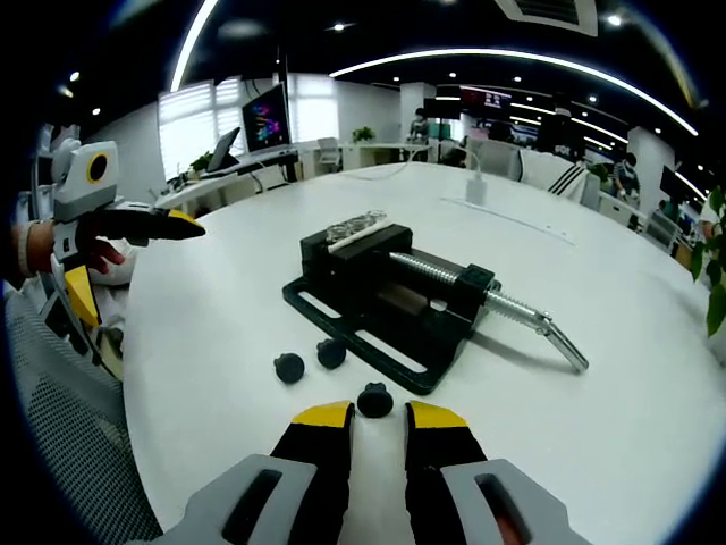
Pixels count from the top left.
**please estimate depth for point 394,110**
464.2 centimeters

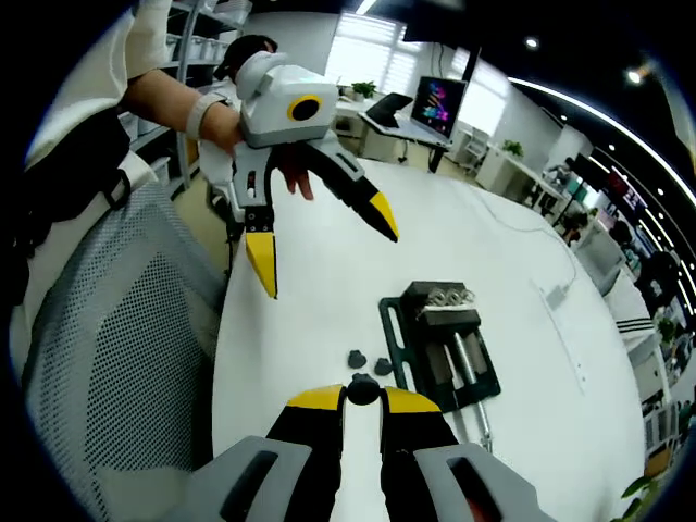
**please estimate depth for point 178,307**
18.5 centimeters

